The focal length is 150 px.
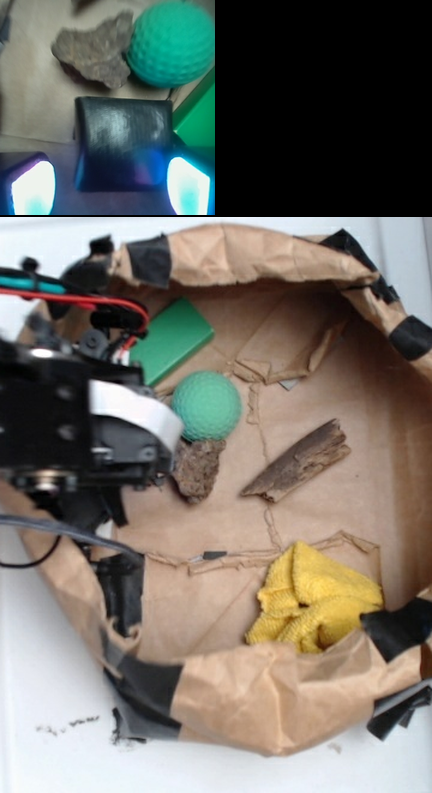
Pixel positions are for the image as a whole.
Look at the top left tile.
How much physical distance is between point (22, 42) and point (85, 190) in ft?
0.26

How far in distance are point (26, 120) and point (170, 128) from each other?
0.07 metres

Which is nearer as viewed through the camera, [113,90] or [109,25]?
[109,25]

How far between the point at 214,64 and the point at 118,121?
0.08 meters

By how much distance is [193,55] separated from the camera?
5.4 centimetres

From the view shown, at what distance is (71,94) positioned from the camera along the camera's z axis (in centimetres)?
7.8

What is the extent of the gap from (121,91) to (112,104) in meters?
0.02

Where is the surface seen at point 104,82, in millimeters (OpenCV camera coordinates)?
(-1, -11, 64)

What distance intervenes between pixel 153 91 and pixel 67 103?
49 mm

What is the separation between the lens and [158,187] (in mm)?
65

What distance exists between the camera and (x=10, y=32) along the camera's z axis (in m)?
0.07

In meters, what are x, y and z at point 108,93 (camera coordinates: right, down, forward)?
(0.001, -0.008, 0.081)

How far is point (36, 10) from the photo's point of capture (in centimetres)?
7.5

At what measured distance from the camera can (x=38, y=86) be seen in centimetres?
7.6

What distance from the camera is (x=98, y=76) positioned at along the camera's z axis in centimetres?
6.2

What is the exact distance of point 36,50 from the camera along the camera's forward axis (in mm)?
75

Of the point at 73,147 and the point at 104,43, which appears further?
the point at 73,147

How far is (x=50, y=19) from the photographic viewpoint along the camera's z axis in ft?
0.25

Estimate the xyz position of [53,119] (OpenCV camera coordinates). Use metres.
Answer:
(-0.028, 0.006, 0.077)

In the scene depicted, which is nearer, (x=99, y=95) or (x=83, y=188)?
(x=83, y=188)

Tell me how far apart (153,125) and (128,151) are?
16mm
